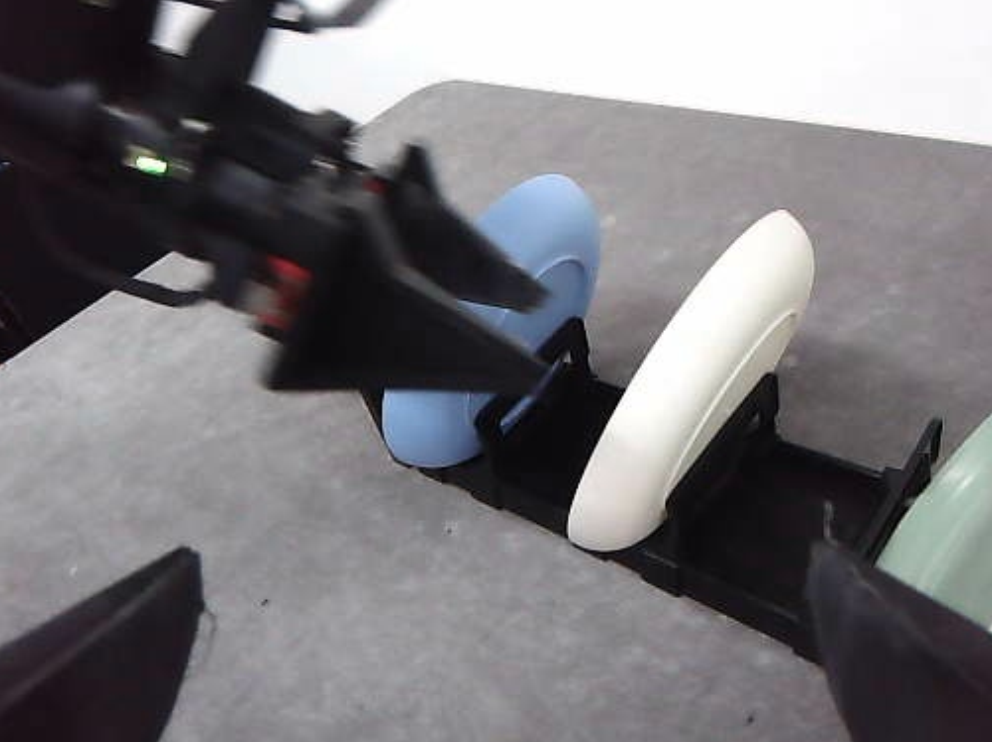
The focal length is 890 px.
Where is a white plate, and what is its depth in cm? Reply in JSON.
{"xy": [733, 327], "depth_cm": 38.3}
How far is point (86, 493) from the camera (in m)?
0.694
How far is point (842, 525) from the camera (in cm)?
49.0
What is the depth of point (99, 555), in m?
0.637
